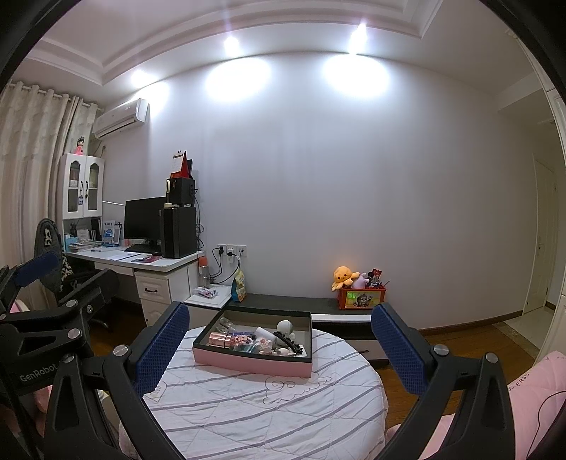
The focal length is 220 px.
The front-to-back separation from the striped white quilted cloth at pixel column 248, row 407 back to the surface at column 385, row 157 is 1.12m.
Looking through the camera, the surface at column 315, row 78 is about 1.44m away.
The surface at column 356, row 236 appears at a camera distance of 1.55m.
